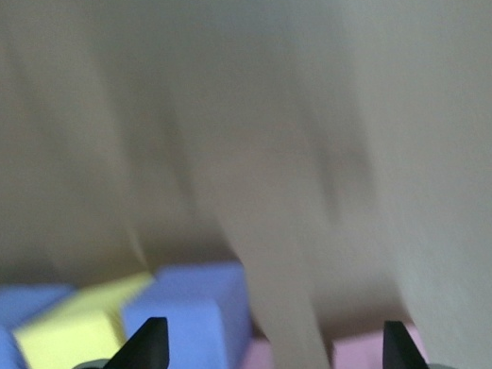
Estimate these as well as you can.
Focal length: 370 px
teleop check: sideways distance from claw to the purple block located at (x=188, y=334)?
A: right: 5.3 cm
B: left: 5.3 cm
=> B
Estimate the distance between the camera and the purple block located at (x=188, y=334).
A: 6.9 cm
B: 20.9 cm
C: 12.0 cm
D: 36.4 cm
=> B
